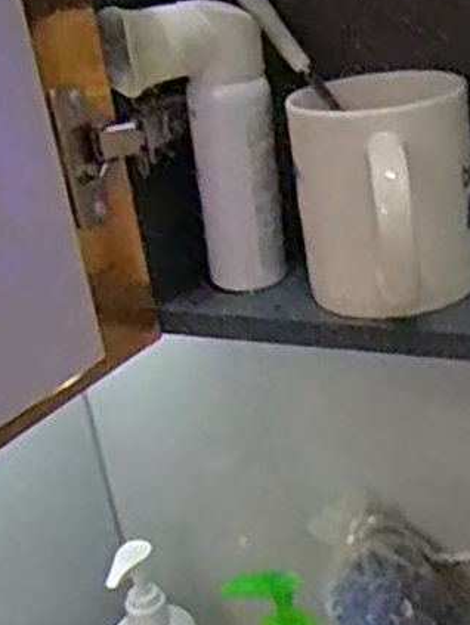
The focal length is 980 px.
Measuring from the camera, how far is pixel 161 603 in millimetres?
646

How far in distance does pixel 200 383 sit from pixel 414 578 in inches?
8.75

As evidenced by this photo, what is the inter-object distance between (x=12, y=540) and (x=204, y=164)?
0.299 metres

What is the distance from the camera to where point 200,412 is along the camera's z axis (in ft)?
2.313

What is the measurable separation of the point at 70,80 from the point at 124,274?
3.68 inches

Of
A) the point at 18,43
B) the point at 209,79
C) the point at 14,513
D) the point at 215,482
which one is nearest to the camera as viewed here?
the point at 18,43

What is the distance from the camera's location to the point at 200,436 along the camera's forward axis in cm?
71.3

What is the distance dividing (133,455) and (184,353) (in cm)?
7.9

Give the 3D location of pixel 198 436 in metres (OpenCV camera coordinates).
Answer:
(-0.026, 0.090, 0.712)

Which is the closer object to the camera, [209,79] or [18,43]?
[18,43]

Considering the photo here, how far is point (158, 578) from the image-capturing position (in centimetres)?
72.5

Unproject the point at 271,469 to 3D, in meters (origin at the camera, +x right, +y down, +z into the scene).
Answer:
(0.028, 0.120, 0.749)

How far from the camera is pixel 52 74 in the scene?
1.379ft

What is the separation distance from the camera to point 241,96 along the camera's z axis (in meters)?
0.455

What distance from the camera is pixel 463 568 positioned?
1.858 ft

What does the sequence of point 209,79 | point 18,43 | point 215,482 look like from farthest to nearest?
point 215,482 > point 209,79 > point 18,43

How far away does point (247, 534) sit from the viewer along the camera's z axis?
75.5 cm

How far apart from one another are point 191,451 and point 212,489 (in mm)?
39

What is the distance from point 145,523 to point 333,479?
0.165m

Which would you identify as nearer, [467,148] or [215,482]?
[467,148]

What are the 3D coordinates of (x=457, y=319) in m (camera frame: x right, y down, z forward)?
(0.097, 0.003, 0.423)

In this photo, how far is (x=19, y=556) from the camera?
64.7 centimetres

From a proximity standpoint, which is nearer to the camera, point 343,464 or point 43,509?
point 43,509
